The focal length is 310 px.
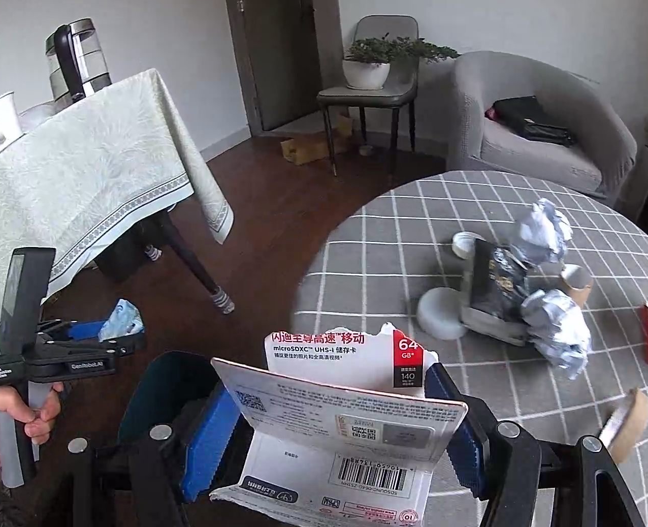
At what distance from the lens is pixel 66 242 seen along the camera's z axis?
1.375 ft

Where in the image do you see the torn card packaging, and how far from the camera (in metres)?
(345,431), 0.088 metres

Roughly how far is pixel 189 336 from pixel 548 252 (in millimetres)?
936

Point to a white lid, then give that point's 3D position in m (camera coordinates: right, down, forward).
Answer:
(439, 317), at (0.077, 0.035, 0.196)

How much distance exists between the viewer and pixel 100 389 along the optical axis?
750 millimetres

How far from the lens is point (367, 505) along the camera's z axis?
0.275 feet

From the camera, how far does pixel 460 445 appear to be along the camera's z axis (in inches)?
2.80

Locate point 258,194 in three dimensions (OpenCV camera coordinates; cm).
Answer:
(-32.8, -34.7, 151.5)

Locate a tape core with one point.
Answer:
(576, 281)

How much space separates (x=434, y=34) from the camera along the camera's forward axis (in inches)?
46.61

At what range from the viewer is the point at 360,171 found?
1.578 metres

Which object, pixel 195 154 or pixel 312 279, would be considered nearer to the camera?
pixel 312 279

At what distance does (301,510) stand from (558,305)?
170 millimetres

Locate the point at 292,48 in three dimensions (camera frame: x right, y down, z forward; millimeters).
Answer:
(-279, -1850, 2202)

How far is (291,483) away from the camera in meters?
0.093

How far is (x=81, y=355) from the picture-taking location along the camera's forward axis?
179 millimetres

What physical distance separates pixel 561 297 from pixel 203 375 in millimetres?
567

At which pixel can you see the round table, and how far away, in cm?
(487,208), 30.8 cm

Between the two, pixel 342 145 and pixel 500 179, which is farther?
pixel 342 145

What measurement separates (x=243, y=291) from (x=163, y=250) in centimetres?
53.7

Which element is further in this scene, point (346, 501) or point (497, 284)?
point (497, 284)

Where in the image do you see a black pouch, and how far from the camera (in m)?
[492,289], 0.185 m

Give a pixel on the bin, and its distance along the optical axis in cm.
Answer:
[152, 391], 47.8 cm
